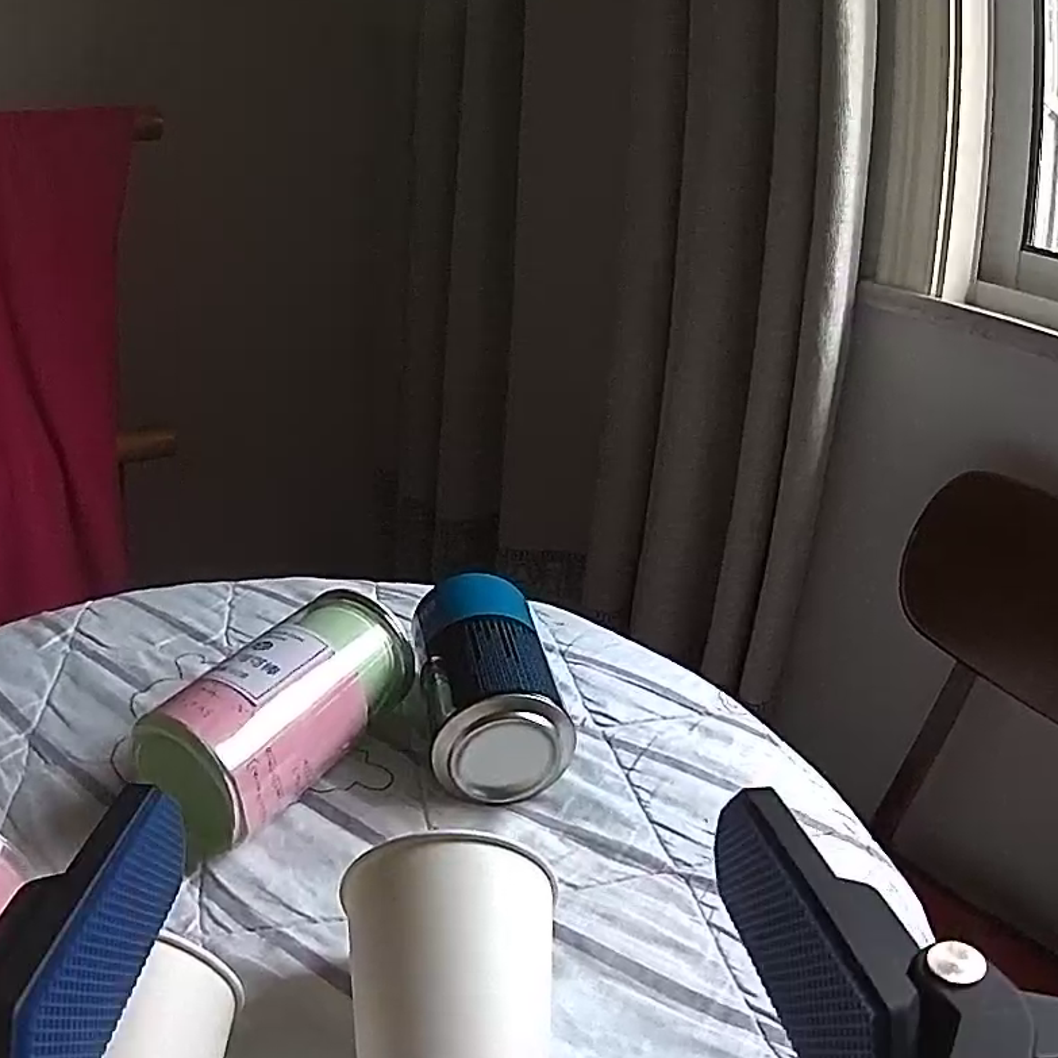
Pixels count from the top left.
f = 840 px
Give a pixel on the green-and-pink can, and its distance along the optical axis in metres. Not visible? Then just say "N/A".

(280, 716), 0.331m

